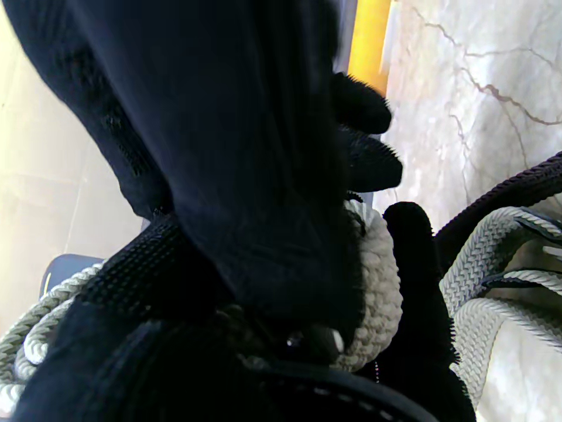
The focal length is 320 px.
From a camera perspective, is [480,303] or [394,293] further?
[480,303]

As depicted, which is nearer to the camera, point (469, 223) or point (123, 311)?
point (123, 311)

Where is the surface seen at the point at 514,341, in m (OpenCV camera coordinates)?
(0.141, 0.079, 0.196)

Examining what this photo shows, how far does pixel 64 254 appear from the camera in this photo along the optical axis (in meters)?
0.36

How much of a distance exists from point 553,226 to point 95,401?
18.8cm

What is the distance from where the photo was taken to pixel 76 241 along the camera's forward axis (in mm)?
362

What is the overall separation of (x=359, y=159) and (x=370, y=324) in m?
0.05

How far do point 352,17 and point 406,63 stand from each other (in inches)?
4.76

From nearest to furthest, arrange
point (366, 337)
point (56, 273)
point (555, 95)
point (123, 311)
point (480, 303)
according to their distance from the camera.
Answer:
point (123, 311) < point (366, 337) < point (480, 303) < point (555, 95) < point (56, 273)

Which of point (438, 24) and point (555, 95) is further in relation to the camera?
point (438, 24)

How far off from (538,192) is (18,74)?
1.685ft

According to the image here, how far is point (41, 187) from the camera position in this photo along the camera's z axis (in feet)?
1.18

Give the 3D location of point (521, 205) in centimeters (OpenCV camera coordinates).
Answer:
(13.4, -0.3, 18.5)

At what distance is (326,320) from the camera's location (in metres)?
0.07

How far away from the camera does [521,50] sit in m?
0.24

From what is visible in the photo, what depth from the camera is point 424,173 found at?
343mm

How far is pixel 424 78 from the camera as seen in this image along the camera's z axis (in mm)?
383

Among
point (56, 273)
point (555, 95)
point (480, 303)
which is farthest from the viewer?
point (56, 273)

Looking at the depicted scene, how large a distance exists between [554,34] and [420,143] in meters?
0.16

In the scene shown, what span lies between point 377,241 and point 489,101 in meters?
0.24

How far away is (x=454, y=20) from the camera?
0.34 metres

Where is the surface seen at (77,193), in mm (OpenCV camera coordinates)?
(-242, -21, 369)

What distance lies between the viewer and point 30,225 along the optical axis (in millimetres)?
352
